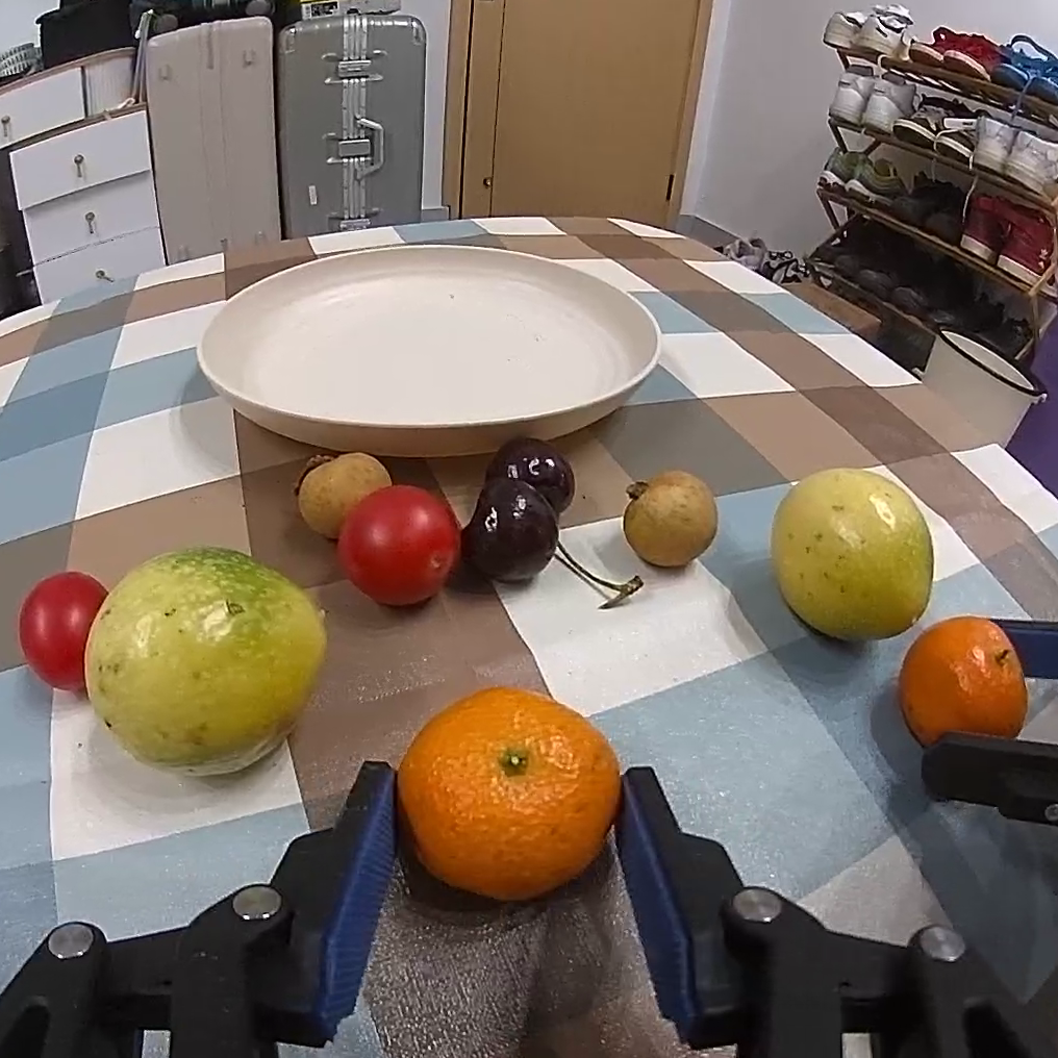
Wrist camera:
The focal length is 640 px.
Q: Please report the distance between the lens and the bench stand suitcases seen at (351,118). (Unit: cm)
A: 110.3 centimeters
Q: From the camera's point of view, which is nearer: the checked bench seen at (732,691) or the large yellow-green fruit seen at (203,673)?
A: the large yellow-green fruit
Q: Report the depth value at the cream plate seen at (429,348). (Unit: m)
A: 0.271 meters
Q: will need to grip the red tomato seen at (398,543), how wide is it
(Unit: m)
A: 0.030 meters
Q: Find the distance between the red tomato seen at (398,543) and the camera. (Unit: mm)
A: 155 millimeters
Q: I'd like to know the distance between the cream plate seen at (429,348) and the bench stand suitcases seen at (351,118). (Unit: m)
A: 1.348 meters
